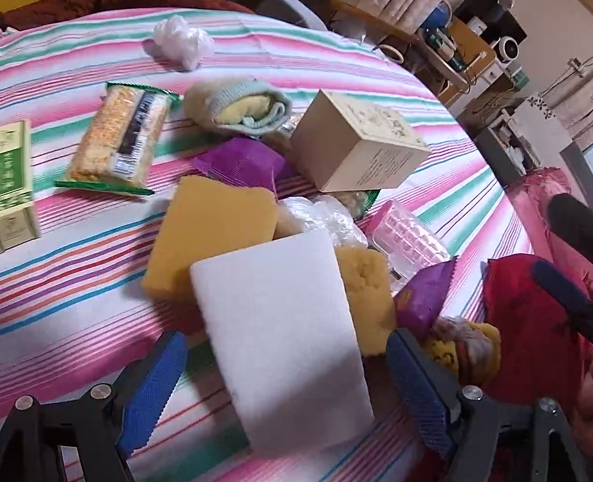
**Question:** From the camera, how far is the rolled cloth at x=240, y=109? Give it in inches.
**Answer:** 6.5 in

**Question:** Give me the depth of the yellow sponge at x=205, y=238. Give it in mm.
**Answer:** 135 mm

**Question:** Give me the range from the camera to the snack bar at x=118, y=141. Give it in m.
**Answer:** 0.150 m

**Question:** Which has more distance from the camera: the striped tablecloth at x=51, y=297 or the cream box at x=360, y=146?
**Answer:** the cream box

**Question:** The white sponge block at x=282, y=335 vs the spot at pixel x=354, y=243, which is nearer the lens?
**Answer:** the white sponge block at x=282, y=335

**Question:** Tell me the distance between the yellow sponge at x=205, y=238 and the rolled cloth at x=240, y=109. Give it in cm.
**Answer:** 8.5 cm

